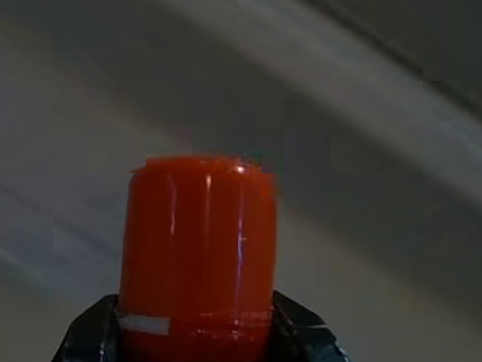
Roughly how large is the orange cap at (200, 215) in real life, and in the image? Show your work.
Real size ~ 2.5 cm
Opposite edges: (193, 322), (204, 158)
Apparent size = sqrt((204 - 193)**2 + (322 - 158)**2) = 164 px
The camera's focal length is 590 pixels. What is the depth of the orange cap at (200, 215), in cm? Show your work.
Distance from the camera = focal length * real size / apparent size = 590 * 2.5 / 164 = 9.0 cm
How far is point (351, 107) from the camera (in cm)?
16.6
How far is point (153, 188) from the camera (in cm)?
9.3
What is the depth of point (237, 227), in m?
0.090
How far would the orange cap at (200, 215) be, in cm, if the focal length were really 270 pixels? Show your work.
Distance from the camera = focal length * real size / apparent size = 270 * 2.5 / 164 = 4.1 cm
